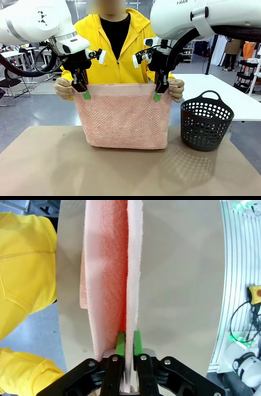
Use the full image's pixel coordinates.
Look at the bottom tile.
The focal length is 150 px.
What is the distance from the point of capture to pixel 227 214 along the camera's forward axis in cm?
49.6

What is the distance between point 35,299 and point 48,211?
1.27 m

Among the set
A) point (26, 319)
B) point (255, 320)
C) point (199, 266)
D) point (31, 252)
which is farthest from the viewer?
point (26, 319)

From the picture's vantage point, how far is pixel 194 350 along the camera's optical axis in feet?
1.60

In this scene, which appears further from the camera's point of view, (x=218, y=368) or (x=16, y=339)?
(x=16, y=339)

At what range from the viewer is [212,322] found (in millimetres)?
463

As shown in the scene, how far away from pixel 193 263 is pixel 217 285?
0.11m

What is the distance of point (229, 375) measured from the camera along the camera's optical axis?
123.5cm

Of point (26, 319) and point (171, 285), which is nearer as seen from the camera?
point (171, 285)

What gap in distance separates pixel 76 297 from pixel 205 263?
0.46 meters

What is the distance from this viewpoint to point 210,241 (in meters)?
0.41

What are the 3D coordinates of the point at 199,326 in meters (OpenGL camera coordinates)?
(0.239, -0.090, -0.471)

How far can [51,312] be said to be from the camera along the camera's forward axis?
149.9 cm

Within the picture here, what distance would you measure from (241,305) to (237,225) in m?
0.39

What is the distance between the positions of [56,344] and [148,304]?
154.0 centimetres

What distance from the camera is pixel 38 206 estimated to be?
968 millimetres

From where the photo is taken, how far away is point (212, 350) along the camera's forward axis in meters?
0.48

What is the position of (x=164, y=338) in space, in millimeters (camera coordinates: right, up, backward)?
(119, -134, -492)

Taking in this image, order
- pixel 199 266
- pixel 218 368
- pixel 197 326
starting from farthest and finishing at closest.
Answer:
pixel 218 368, pixel 197 326, pixel 199 266

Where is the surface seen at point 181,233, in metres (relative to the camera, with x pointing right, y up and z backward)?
(0.166, 0.213, -0.421)

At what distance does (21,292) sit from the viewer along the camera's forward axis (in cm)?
34.6

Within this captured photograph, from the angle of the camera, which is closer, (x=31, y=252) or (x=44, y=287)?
(x=31, y=252)

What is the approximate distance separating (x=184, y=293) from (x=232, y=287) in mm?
312
